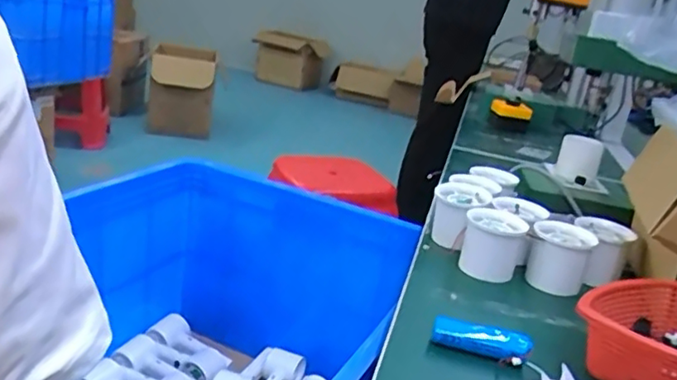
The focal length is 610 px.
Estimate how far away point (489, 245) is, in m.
0.546
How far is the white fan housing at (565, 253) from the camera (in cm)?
56.7
